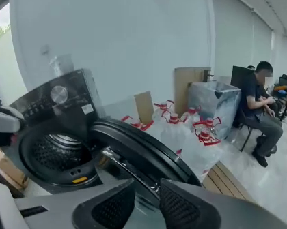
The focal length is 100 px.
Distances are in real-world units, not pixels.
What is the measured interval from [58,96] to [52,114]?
0.08m

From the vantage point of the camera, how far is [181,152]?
30.94 inches

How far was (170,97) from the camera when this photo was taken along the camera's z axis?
4.639 ft

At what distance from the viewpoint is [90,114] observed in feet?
1.36

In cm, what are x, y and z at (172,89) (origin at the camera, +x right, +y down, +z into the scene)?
(38.8, -34.2, 136.5)

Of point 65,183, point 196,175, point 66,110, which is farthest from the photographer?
point 196,175

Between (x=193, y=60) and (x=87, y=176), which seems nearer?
(x=87, y=176)

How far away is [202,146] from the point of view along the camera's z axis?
0.56 m

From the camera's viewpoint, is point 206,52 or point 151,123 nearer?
point 151,123

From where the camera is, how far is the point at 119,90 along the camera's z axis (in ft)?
3.86

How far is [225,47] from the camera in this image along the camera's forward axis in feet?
4.80

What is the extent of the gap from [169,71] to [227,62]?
4.724 ft

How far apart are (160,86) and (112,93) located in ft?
1.95

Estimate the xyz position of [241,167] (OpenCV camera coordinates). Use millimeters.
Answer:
(1228, 632, 870)

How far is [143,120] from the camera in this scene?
4.316 feet

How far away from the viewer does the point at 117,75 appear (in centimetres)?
110.2

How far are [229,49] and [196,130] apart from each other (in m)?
2.09
